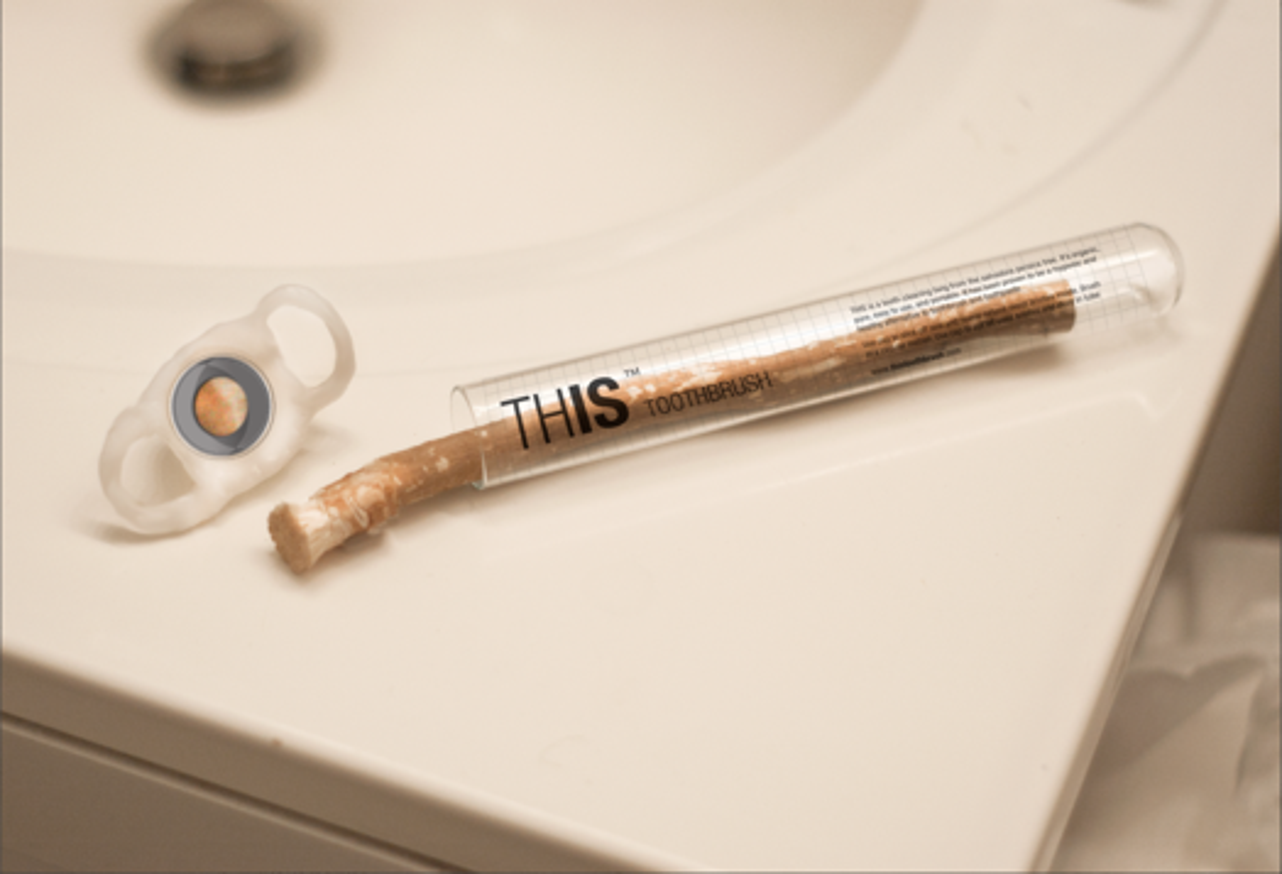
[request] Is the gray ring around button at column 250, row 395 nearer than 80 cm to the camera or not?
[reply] yes
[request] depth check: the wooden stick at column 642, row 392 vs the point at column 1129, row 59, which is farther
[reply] the point at column 1129, row 59
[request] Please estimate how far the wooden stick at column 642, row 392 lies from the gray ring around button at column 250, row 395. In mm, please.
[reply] around 74 mm
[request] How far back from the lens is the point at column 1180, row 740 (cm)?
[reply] around 47.6 cm
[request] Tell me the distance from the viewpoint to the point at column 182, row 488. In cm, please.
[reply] around 33.5 cm
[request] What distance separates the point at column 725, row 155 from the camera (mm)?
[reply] around 476 mm
